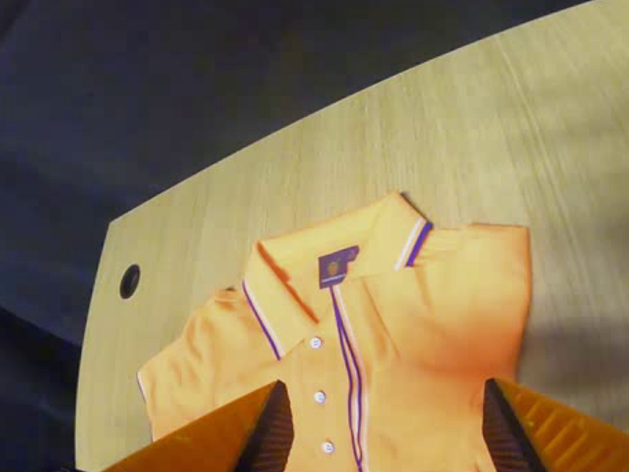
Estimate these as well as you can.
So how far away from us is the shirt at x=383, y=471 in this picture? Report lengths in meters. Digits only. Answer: 0.235
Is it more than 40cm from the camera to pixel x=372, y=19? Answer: No
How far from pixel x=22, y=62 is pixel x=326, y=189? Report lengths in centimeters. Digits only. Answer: 33.1
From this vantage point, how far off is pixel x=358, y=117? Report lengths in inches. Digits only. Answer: 15.7
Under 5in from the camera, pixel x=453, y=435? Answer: No
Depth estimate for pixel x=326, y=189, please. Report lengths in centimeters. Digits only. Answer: 38.5
